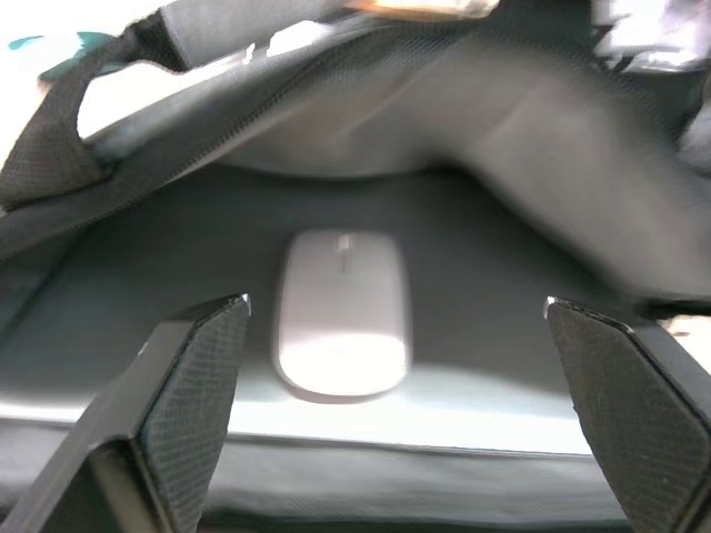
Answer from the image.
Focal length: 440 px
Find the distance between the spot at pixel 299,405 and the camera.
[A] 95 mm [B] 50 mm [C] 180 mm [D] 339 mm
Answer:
[C] 180 mm
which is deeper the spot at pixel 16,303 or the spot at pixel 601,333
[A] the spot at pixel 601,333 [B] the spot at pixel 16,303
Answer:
[B] the spot at pixel 16,303
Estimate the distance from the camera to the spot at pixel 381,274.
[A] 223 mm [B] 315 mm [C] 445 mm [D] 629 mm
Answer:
[A] 223 mm
